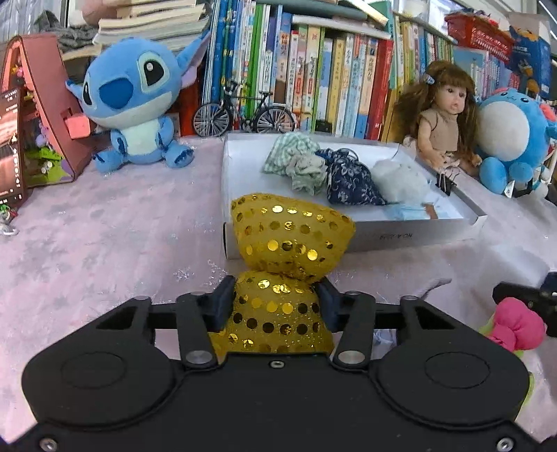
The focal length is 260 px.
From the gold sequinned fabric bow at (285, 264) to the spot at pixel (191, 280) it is 3.3 inches.
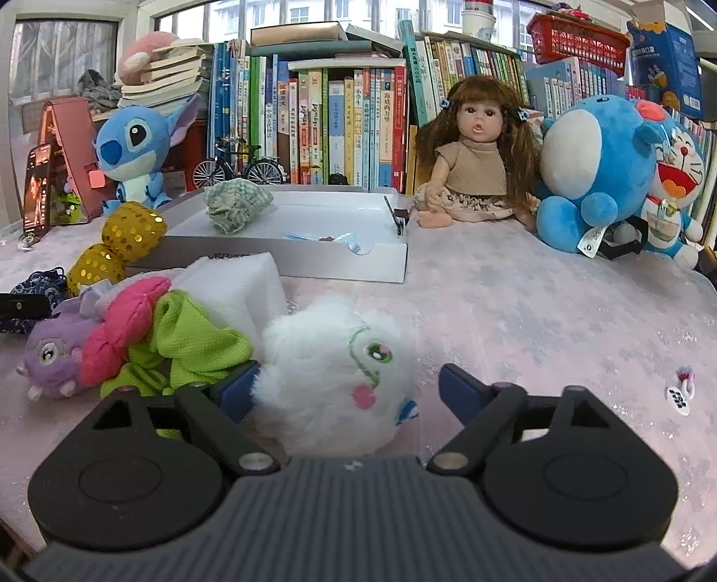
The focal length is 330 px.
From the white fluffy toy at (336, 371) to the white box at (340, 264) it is 6.3 inches.
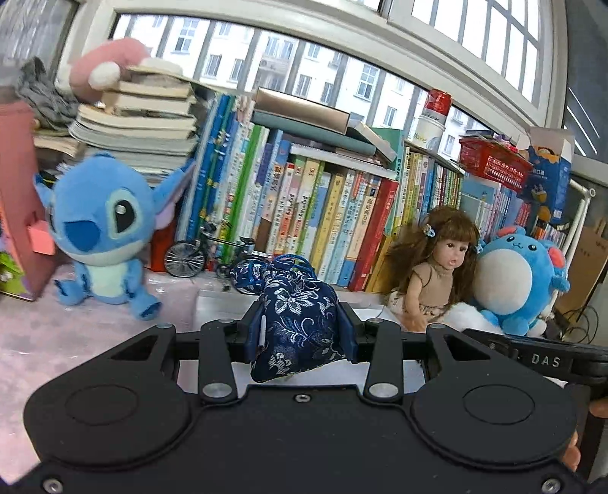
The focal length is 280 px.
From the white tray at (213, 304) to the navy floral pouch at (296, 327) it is 10.4 inches.
